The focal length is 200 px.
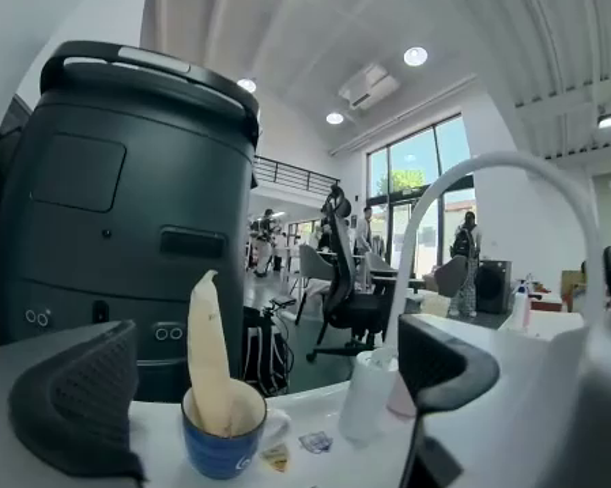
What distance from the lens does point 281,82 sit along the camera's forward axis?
15.728 ft

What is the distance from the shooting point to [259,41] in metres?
3.570

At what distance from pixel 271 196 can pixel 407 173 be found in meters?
3.966

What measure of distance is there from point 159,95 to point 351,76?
6.050 meters

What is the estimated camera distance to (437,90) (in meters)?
3.699

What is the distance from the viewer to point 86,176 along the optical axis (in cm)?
20.1

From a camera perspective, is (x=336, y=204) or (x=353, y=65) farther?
(x=353, y=65)

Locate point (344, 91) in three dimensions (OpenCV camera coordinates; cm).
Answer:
(116.8, -398.9, 463.3)

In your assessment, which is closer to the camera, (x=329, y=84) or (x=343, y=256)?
(x=343, y=256)

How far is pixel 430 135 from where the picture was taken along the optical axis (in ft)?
15.488

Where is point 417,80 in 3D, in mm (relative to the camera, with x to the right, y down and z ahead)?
(2990, -4009, 4070)

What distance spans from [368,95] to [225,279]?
5526mm

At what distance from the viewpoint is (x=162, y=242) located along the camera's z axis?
28.6cm

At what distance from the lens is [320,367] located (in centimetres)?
120.7

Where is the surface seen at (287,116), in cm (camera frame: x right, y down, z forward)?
(-46.9, -405.5, 578.4)

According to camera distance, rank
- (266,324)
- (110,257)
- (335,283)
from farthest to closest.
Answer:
(335,283)
(266,324)
(110,257)

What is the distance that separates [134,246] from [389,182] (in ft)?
21.515

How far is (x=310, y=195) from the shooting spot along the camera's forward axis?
21.809 ft

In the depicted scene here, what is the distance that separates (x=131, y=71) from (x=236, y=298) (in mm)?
465

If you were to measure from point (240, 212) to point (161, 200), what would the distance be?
0.160m

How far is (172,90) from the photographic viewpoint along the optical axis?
257mm

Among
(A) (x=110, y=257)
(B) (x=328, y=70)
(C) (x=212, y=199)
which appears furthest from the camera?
(B) (x=328, y=70)

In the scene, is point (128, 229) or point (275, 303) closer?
point (128, 229)
